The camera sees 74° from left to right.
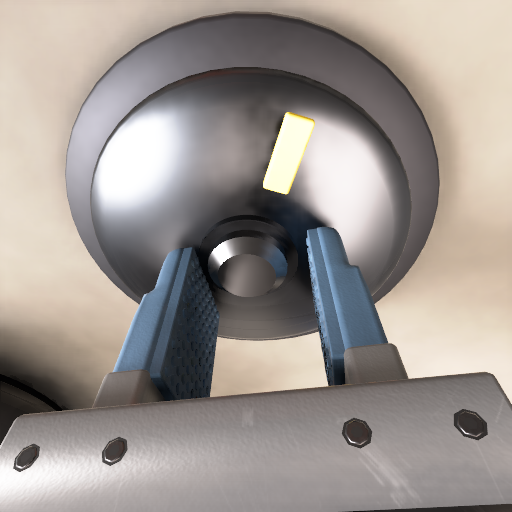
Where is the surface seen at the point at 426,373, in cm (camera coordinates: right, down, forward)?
(10.7, 7.3, 21.3)

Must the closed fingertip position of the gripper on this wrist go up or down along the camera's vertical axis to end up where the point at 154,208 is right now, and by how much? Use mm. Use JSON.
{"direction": "up", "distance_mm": 24}

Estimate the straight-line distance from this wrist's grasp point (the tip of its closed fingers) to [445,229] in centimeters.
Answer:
8.3

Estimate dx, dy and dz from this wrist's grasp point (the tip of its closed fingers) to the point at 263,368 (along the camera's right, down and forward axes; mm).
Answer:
(4, 63, 84)

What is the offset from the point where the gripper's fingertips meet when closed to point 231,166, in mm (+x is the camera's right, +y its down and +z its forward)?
(-9, -36, -26)

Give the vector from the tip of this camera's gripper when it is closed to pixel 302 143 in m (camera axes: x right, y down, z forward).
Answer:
(0.011, -0.038, -0.041)

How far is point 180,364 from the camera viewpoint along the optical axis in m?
0.10

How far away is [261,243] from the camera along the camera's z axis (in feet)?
0.36

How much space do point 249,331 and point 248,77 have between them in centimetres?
10.5

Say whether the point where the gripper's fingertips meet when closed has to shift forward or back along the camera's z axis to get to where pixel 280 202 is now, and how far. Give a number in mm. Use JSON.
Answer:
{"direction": "back", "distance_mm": 20}

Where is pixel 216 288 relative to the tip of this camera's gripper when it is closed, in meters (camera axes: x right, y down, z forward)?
(-0.017, 0.005, 0.006)

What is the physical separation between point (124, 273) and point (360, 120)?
10.3cm

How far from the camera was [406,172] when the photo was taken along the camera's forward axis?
0.375 ft

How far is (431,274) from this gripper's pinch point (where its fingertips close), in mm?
87

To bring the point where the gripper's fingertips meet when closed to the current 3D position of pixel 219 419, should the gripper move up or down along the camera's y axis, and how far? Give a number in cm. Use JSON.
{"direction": "down", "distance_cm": 2.2}

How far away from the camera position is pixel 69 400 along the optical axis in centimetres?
24.9

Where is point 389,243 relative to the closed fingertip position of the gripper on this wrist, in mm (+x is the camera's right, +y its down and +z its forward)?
(47, -13, -8)

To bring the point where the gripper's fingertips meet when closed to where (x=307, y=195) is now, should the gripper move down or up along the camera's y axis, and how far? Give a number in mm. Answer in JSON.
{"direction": "up", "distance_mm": 28}

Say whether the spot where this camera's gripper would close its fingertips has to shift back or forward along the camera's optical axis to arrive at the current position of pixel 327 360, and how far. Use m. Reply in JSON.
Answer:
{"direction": "back", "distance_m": 0.043}

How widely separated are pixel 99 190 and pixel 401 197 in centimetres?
10.2
